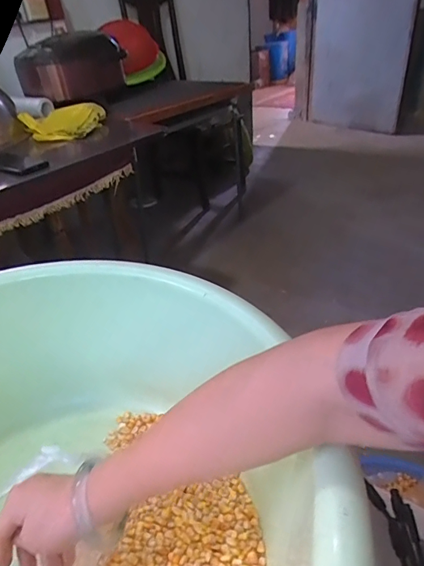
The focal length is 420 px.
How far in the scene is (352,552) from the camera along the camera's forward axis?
25.5cm

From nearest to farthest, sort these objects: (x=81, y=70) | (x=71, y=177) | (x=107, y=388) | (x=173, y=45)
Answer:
(x=107, y=388) < (x=71, y=177) < (x=81, y=70) < (x=173, y=45)

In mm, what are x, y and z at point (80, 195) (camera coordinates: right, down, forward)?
(-317, -212, 1016)

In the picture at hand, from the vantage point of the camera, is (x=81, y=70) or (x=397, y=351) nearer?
(x=397, y=351)

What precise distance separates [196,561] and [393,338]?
0.347m

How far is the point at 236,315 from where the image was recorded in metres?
0.468

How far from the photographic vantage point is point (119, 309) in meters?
0.563

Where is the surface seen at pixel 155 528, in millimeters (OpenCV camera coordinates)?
(-63, 273, 466)

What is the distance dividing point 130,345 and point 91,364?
66mm

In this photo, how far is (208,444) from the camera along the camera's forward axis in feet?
1.042

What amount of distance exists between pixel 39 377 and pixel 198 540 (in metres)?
0.308

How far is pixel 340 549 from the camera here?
255 mm

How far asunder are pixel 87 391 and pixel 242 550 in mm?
299

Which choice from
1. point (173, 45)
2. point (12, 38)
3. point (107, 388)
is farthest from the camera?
point (173, 45)

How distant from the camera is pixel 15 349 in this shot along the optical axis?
1.917 feet

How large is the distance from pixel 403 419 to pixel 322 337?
0.075 meters

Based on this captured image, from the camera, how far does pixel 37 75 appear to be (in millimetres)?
1335

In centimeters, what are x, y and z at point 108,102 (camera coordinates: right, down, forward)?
(-33.8, -58.8, 137.2)

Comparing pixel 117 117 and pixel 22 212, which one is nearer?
pixel 22 212

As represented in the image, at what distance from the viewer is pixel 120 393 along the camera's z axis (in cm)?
61.5

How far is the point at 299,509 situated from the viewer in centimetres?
42.6

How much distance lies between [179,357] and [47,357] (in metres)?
0.187

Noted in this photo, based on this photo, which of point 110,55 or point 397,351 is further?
point 110,55
